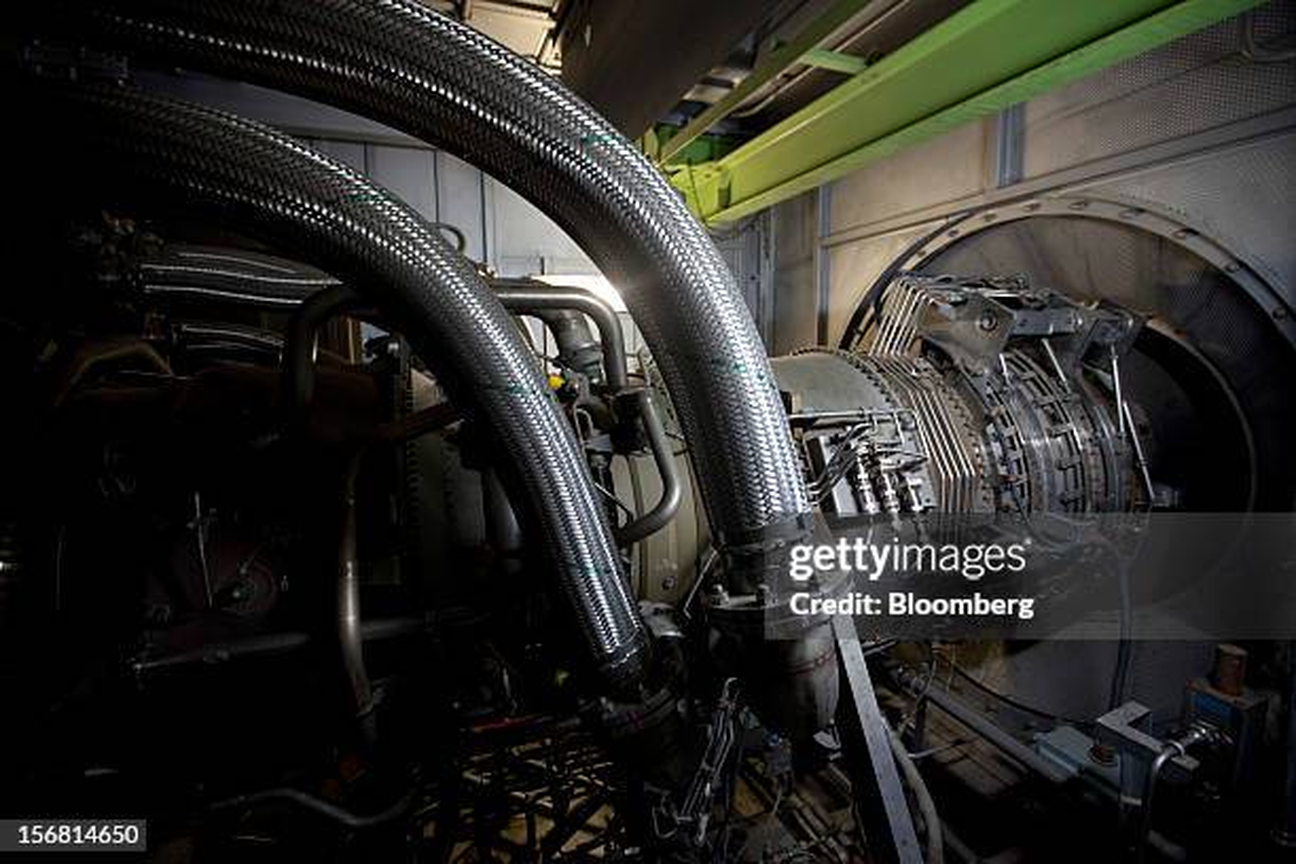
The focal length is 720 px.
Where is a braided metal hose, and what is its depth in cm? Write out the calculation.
Position in the image: (386, 276)
Edges: (43, 85), (644, 632)
Size in the image = √((644 - 43)² + (632 - 85)²) = 813 px
Actual size ≈ 130.0 cm
Distance = focal length × actual size / size in the image = 720 × 130.0 / 813 = 115.1 cm
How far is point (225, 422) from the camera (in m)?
1.469
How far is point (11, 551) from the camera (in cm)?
137.2
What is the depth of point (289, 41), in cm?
94.3
